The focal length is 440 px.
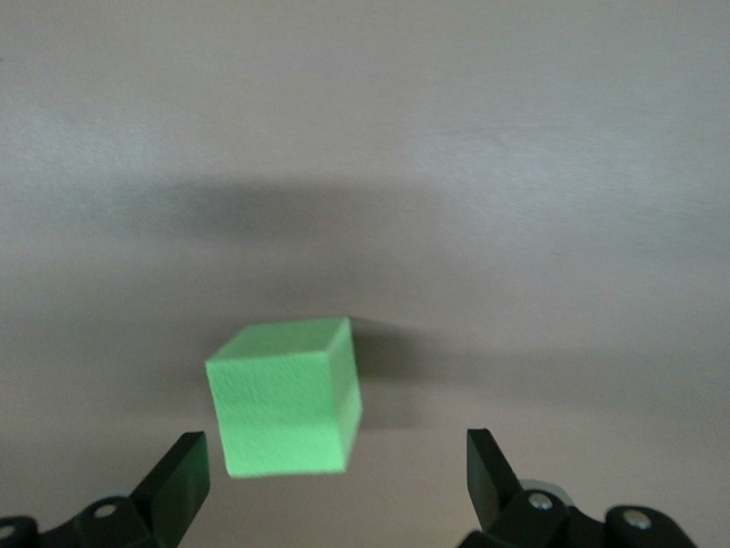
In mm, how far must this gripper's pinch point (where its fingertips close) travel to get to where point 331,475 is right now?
133

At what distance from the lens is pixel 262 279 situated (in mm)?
259

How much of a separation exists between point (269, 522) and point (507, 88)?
30.0cm

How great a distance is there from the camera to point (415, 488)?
10.84 inches

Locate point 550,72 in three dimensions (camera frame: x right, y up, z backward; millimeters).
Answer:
(95, 106, -229)

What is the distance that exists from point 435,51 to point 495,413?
207 mm

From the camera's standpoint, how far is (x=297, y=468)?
8.22 inches

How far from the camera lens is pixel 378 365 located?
26.3 centimetres

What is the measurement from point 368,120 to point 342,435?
0.537ft

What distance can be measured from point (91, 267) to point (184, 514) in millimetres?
193

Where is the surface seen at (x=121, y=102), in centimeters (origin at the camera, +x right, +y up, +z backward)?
(-13.9, 9.8, -24.8)

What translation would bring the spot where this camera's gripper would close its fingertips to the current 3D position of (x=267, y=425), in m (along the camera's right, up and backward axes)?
(-0.036, -0.010, -0.042)

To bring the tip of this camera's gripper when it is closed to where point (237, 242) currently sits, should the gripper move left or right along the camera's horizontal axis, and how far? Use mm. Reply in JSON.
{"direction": "left", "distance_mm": 65}

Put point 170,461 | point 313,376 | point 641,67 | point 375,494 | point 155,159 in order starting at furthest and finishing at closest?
point 375,494
point 155,159
point 641,67
point 313,376
point 170,461

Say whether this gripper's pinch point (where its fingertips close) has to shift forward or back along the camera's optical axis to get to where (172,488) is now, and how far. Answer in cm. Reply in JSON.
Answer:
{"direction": "back", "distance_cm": 4.2}

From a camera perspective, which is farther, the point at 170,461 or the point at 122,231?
the point at 122,231

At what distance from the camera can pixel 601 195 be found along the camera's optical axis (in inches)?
9.34

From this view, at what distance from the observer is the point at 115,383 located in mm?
278

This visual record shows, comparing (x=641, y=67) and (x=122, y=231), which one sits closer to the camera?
(x=641, y=67)

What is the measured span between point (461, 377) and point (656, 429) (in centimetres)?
11.9

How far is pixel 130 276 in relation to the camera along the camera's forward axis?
0.265 m

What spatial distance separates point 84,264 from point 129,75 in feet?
0.373

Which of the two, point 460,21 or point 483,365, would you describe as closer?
point 460,21

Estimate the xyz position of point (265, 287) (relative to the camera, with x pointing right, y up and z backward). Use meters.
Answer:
(-0.060, -0.007, -0.260)

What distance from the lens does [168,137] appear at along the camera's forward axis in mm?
249

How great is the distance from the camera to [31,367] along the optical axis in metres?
0.281

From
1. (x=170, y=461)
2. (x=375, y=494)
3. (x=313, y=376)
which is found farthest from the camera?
(x=375, y=494)
